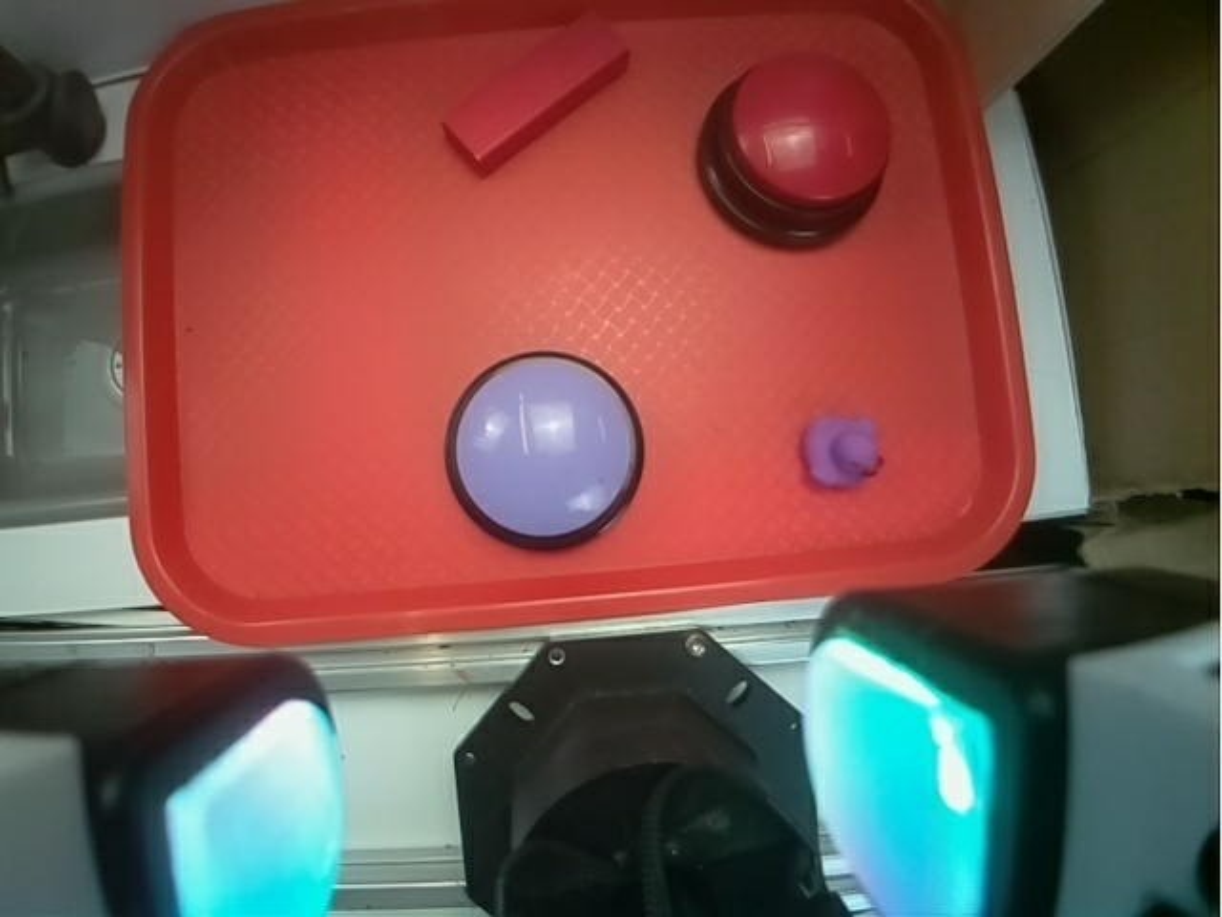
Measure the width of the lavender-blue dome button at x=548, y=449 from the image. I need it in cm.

8.1 centimetres.

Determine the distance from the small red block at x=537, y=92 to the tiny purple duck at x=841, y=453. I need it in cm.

22.0 centimetres.

